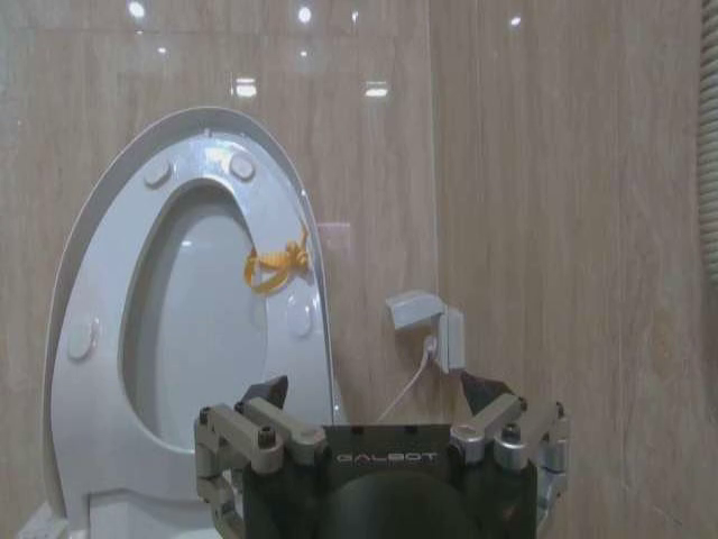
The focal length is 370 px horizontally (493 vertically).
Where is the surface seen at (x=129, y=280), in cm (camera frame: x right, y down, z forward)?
(-34.0, 0.8, 53.0)

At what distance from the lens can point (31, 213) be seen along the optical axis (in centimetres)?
78.5

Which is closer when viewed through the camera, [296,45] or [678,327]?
[678,327]

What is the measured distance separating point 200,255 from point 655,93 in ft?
1.98

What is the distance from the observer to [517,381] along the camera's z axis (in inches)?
22.32

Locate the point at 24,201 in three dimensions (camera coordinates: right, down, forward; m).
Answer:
(-0.732, -0.116, 0.783)

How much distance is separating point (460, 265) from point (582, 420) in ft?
1.25

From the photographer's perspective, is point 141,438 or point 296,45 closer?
point 141,438

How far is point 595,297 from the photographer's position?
399 mm

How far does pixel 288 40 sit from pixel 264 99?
12.3cm

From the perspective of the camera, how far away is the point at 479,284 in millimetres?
693

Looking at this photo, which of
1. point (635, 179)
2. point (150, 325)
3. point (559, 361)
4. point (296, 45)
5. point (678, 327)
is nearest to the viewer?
point (678, 327)

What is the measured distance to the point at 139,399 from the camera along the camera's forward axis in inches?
21.03

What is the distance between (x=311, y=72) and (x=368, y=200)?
0.27 m

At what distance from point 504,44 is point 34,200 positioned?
3.205 ft

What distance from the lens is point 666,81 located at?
1.022 ft

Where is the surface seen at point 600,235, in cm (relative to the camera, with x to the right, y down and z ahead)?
(25.9, -3.1, 38.9)

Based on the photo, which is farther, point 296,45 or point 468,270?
point 296,45

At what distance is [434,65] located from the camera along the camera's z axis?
87.6cm

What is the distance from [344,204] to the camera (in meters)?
0.88

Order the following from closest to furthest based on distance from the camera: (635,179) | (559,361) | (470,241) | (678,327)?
(678,327) < (635,179) < (559,361) < (470,241)

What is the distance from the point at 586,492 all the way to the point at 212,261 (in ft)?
1.90

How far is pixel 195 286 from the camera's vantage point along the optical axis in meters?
0.59
